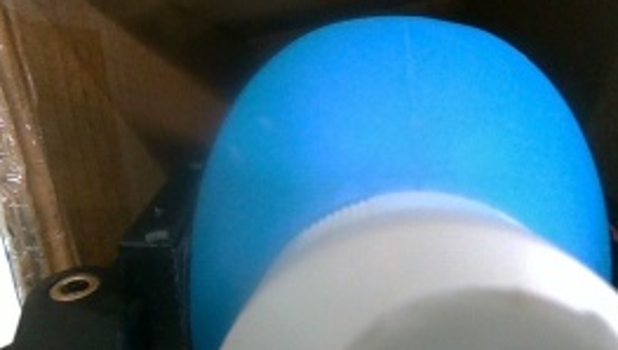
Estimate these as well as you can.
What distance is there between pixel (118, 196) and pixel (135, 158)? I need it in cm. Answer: About 1.0 cm apart.
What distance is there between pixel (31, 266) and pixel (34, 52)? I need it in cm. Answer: About 3.0 cm apart.
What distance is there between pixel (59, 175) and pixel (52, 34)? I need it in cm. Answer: About 2.1 cm apart.
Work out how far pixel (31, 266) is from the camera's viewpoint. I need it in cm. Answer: About 6.7 cm from the camera.
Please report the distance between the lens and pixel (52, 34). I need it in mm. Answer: That's 77 mm.
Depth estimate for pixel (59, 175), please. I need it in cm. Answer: I'd estimate 7.6 cm.
